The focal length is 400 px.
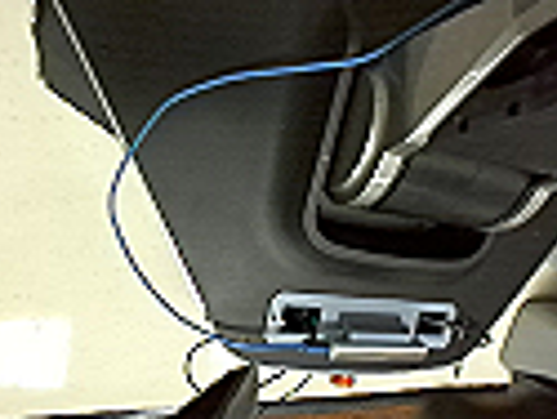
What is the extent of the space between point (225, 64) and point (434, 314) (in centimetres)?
33.5

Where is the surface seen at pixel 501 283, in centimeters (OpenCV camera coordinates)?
(26.2, 8.7, 45.5)

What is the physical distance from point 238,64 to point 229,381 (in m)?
0.281

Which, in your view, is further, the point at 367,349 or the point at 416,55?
the point at 367,349

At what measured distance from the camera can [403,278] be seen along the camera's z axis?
1.335 feet

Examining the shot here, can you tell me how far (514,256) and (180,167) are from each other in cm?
38.5

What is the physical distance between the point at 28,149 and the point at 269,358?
1.581ft

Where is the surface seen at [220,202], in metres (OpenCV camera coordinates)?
(-0.050, -0.006, 0.358)

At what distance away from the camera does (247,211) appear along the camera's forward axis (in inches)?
14.34

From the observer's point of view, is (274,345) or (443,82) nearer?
(443,82)

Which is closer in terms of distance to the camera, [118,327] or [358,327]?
[358,327]

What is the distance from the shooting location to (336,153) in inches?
12.90

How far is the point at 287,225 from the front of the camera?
36.4 cm

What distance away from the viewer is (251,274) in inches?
14.58

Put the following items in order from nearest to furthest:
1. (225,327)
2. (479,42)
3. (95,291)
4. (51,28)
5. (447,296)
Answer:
(479,42) < (51,28) < (225,327) < (447,296) < (95,291)

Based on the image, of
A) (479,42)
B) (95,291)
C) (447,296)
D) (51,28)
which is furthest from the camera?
(95,291)

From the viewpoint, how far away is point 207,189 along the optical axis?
1.159ft

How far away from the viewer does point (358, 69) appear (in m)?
0.311

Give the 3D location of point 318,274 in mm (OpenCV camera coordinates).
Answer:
(38, 61, 377)

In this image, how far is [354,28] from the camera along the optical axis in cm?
33.0

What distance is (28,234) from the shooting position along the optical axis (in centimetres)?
65.5

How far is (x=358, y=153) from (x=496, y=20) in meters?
0.123

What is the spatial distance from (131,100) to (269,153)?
0.116 metres
